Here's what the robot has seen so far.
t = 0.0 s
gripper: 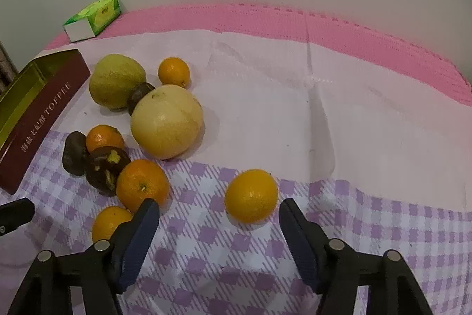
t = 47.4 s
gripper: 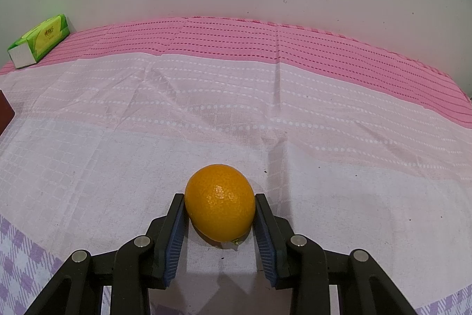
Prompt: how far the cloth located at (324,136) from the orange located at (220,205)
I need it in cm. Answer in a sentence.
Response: The vector from the cloth located at (324,136) to the orange located at (220,205) has a length of 11.0 centimeters.

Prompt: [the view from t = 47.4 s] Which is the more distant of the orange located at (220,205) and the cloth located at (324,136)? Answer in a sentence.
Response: Of the orange located at (220,205) and the cloth located at (324,136), the one with the larger depth is the cloth.

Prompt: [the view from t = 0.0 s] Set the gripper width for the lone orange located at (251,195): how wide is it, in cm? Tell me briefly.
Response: The lone orange located at (251,195) is roughly 3.7 centimeters across.

